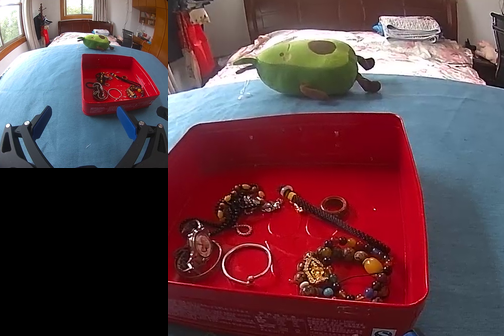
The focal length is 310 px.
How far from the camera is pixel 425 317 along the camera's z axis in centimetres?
20.5

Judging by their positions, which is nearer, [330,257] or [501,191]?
[330,257]

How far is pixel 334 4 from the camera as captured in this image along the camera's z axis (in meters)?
2.35

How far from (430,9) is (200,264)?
2682 millimetres

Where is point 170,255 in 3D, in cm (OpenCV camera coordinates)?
(-16.4, 8.2, 26.1)

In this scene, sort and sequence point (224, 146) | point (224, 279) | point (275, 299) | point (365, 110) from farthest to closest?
point (365, 110) → point (224, 146) → point (224, 279) → point (275, 299)

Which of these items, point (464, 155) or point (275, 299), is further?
point (464, 155)

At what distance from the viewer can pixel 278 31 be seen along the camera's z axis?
239.3 centimetres

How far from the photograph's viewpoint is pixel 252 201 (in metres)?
0.31

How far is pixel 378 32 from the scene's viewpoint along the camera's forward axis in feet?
7.21

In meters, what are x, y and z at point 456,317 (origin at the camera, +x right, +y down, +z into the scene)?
(0.099, 0.107, 0.203)

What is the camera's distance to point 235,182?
1.152ft

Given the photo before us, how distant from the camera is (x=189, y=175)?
334 millimetres

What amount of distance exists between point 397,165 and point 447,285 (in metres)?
0.16

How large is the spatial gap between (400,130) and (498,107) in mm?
327

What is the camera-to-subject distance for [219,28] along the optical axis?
2.48 m

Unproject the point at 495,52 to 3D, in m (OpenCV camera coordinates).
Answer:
(1.317, -1.013, 2.135)

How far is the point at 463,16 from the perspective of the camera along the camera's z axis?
2316 millimetres

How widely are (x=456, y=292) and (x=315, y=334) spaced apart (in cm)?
12.4

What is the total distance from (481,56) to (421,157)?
95.40 inches

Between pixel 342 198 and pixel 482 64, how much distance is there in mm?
2348

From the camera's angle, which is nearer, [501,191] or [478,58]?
[501,191]

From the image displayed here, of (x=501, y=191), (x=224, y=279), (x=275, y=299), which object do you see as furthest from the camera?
(x=501, y=191)
